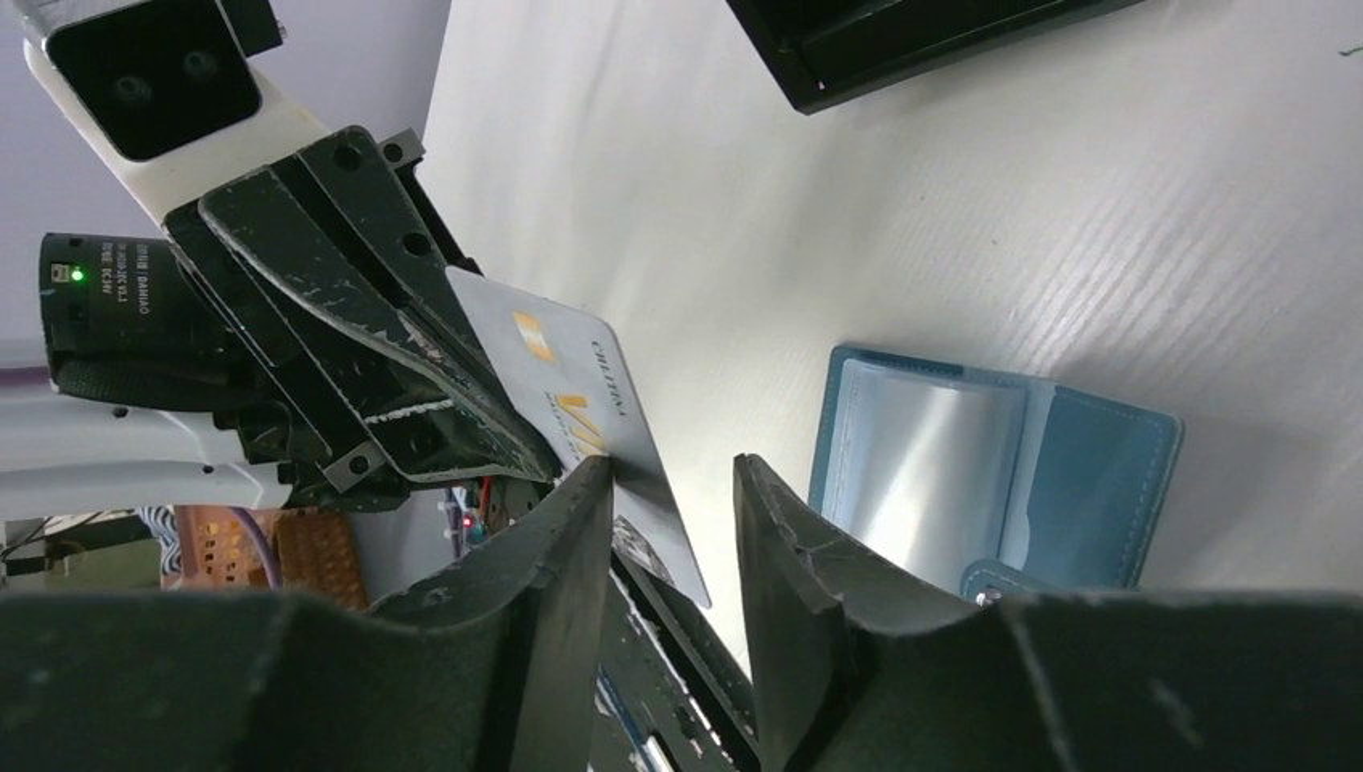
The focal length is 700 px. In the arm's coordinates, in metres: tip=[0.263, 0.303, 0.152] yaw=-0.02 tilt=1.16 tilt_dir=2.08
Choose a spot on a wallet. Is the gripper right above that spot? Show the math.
Wallet: pixel (990, 473)
Spot straight below the gripper: (954, 444)
Gap right in the image ≈ 0.009 m
Gap up in the image ≈ -0.010 m
Image right, in the arm's axes = (cos(yaw), sin(yaw)) = (cos(-0.02), sin(-0.02)) = (1.000, -0.020)
Image up, in the arm's axes = (-sin(yaw), cos(yaw)) = (0.020, 1.000)
Move = gap right × image right + gap up × image up = 0.009 × (1.000, -0.020) + (-0.010) × (0.020, 1.000) = (0.009, -0.010) m
Goal = tip + move = (0.263, 0.303) + (0.009, -0.010) = (0.272, 0.293) m
Length of the move = √(0.009² + (-0.010)²) = 0.013 m
Lined up (within 0.02 m)? 0.013 < 0.02, so yes
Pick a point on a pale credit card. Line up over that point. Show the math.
Pale credit card: pixel (552, 346)
Spot straight below the gripper: (954, 444)
Gap right in the image ≈ -0.006 m
Gap up in the image ≈ 0.025 m
Image right, in the arm's axes = (cos(yaw), sin(yaw)) = (cos(-0.02), sin(-0.02)) = (1.000, -0.020)
Image up, in the arm's axes = (-sin(yaw), cos(yaw)) = (0.020, 1.000)
Move = gap right × image right + gap up × image up = -0.006 × (1.000, -0.020) + 0.025 × (0.020, 1.000) = (-0.005, 0.025) m
Goal = tip + move = (0.263, 0.303) + (-0.005, 0.025) = (0.258, 0.328) m
Length of the move = √((-0.005)² + 0.025²) = 0.025 m
Already lined up (within 0.02 m)? 0.025 ≥ 0.02, so no
